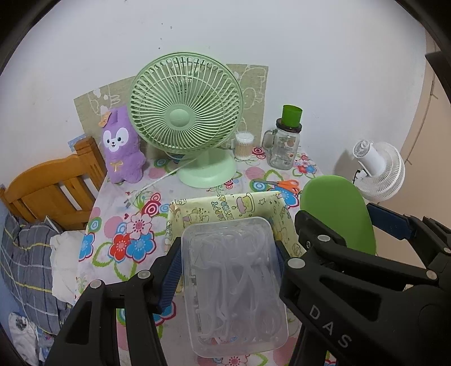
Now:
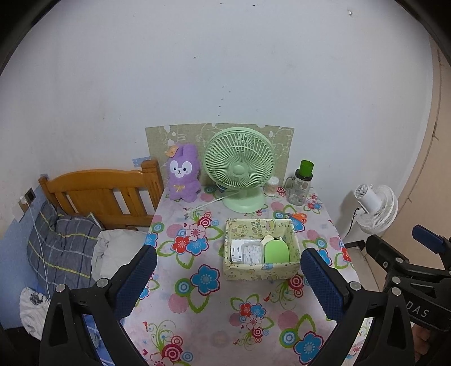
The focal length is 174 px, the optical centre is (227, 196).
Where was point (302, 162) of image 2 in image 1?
[285, 107]
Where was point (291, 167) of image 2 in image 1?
[269, 119]
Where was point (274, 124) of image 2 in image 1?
[238, 62]
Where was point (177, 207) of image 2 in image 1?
[118, 192]
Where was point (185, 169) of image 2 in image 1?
[119, 139]
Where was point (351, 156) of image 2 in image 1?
[345, 107]
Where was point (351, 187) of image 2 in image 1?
[345, 144]
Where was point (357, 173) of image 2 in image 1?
[352, 128]
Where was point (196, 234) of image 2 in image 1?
[139, 228]
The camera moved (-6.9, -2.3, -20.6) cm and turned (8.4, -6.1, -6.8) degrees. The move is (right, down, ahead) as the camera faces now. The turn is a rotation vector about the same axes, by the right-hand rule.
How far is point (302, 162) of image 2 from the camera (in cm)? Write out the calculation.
Match in image 1: (285, 107)
Lens distortion: too large to triangulate
Depth ≈ 60.2 cm
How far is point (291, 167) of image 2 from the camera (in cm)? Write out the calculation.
Match in image 1: (269, 119)
Lens distortion: too large to triangulate
Depth ≈ 74.3 cm
